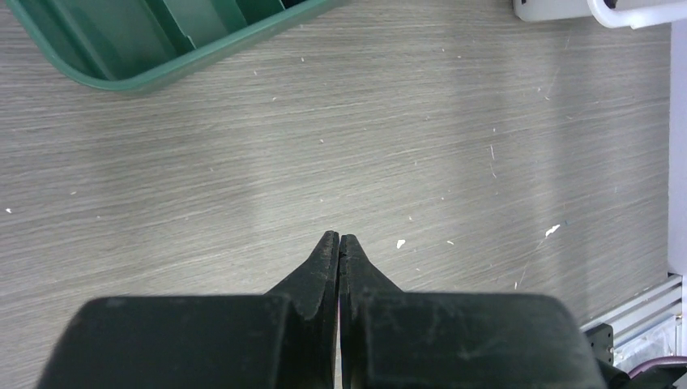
the white basket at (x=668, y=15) lateral position vs fingertips (millimeters) ... 310 to the right
end effector lateral offset to the green tray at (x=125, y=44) (millimeters) ... 150 to the left
forward distance from the jaw tips along the gripper's pointing direction to the white basket (millimeters) ... 260
end effector to the green tray axial (millimeters) ... 154
